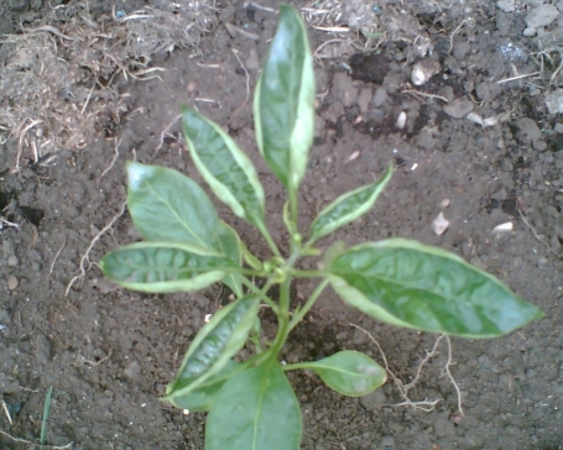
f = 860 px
the green leaf at pixel (426,291) major axis length: 88 millimeters
true width of the green stem at pixel (282,318): 5 millimeters
the pebble at pixel (540,17) max extent: 25 millimeters
distance between the green stem at pixel (282,318) and the pebble at pixel (540,17): 258 millimeters
distance camera to the pebble at pixel (540,17): 527 millimeters
more distant of the green stem at pixel (282,318) / the green leaf at pixel (426,291): The green stem
